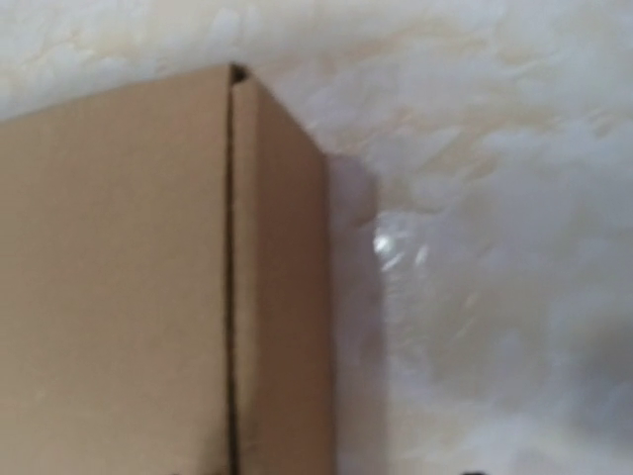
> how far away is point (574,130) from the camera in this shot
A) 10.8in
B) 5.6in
B
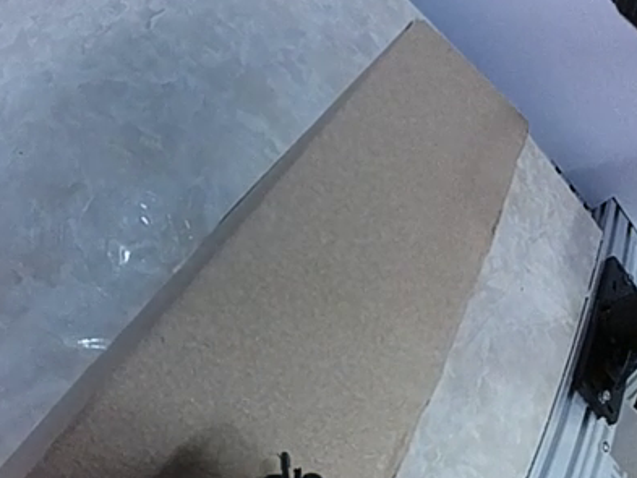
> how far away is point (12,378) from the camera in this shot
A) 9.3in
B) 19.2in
A
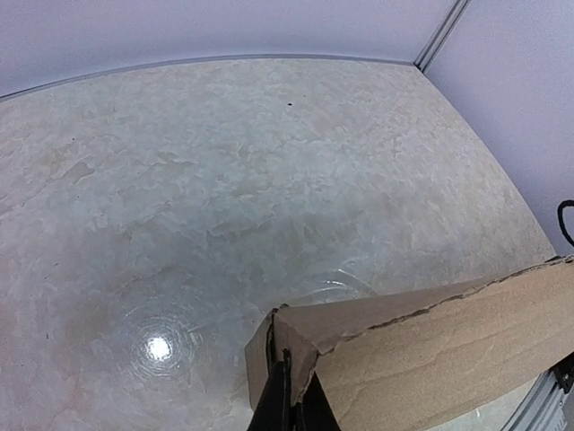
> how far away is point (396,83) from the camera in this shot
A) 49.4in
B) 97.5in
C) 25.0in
C
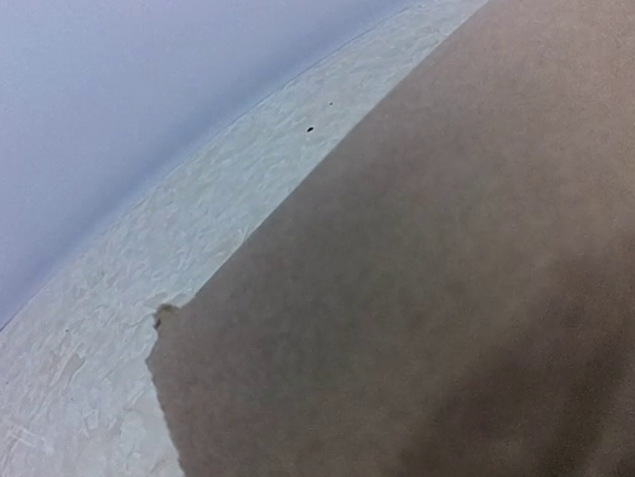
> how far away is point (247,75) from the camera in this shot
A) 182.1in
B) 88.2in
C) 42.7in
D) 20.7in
D
